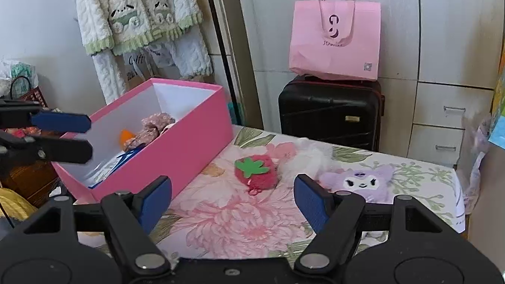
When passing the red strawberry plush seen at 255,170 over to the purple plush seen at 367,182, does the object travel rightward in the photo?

yes

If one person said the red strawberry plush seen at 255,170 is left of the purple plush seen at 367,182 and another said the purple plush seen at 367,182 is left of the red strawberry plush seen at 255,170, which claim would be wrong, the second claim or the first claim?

the second claim

